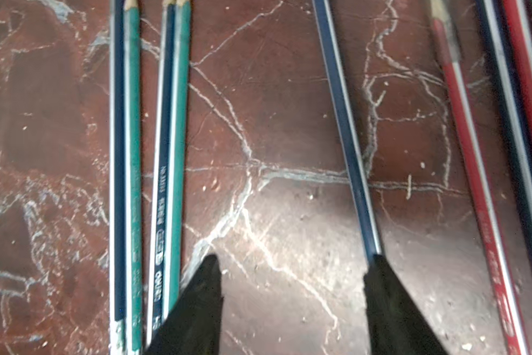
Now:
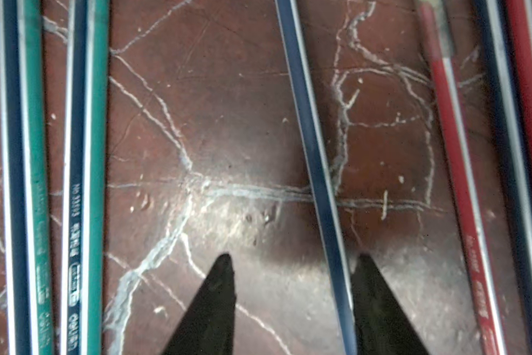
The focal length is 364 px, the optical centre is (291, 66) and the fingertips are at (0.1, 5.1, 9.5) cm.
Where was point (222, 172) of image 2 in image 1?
[275, 159]
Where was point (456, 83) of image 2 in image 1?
[465, 84]
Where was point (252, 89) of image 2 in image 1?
[299, 92]
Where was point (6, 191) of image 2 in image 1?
[111, 172]
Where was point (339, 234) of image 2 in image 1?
[370, 211]
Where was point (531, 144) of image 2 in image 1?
out of view
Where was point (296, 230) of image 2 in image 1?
[335, 207]
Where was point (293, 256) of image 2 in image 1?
[334, 228]
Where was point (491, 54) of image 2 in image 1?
[493, 59]
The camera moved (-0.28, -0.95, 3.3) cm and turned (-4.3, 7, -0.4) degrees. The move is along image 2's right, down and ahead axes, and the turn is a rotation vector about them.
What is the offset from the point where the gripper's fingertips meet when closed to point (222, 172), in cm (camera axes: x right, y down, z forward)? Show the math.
In image 1: (275, 159)
Lens distortion: small
Corrected for the turn = (275, 159) rotated by (4.3, -7, 0.4) degrees = (230, 131)
Parallax in y = 131 - 172 = -41 px
Pixels from centre = 131 - 66 = 65 px
Depth = (focal length * move down - pixels from centre * move ahead) / parallax = (364 * (-0.95) - 65 * 3.3) / (-41) = (-345.8 - 214.5) / (-41) = -560.3 / (-41) = 13.7 cm
Right of the camera ~ -2.6 cm
Down from the camera ~ 3.7 cm
Offset = (right, down, depth) - fingertips = (-2.6, 3.7, 13.7) - (0.1, 5.1, 9.5) = (-2.7, -1.4, 4.2) cm
Is that point where the fingertips would close? no
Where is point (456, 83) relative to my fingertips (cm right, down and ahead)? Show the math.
In image 1: (465, 84)
Lens distortion: small
Corrected for the turn = (465, 84) rotated by (4.3, -7, 0.4) degrees = (413, 57)
Parallax in x = 413 - 456 = -43 px
Pixels from centre = 413 - 291 = 122 px
Depth = (focal length * move right - pixels from centre * move ahead) / parallax = (364 * (-0.28) - 122 * 3.3) / (-43) = (-101.92 - 402.6) / (-43) = -504.52 / (-43) = 11.7 cm
Right of the camera = (x - centre x) * depth / focal length = (456 - 291) * 11.7 / 364 = 5.3 cm
Down from the camera = (y - centre y) * depth / focal length = (83 - 66) * 11.7 / 364 = 0.5 cm
Offset = (right, down, depth) - fingertips = (5.3, 0.5, 11.7) - (0.1, 5.1, 9.5) = (5.2, -4.6, 2.2) cm
Is that point where the fingertips would close? no
